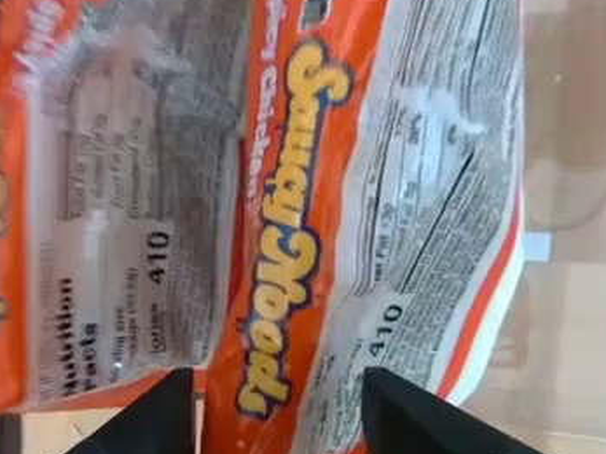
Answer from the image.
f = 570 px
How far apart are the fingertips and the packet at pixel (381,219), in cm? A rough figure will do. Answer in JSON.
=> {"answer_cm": 4}
